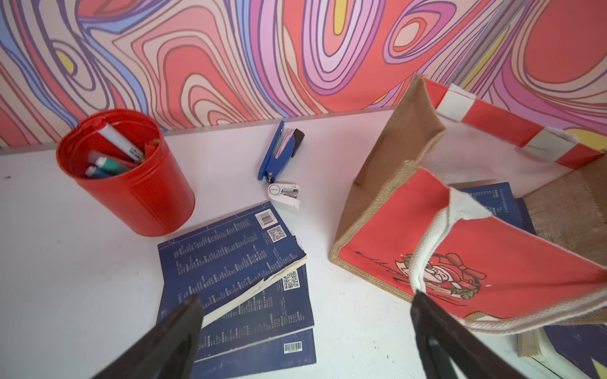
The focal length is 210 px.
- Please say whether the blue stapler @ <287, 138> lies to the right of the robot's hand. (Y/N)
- N
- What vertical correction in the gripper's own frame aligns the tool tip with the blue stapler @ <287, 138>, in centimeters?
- down 3.9 cm
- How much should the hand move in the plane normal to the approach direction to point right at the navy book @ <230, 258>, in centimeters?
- left 11.1 cm and down 14.7 cm
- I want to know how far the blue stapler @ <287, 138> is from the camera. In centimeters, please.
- 48.2 cm
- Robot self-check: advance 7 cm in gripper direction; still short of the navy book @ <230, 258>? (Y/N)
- Y
